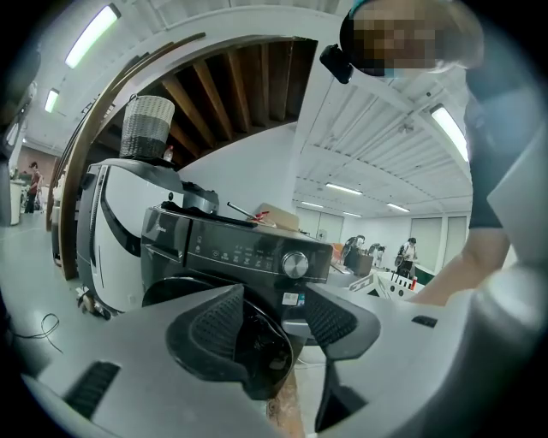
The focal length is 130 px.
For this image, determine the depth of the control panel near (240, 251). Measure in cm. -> 30
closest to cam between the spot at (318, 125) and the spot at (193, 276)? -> spot at (193, 276)
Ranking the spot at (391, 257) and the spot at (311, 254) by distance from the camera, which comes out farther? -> spot at (391, 257)
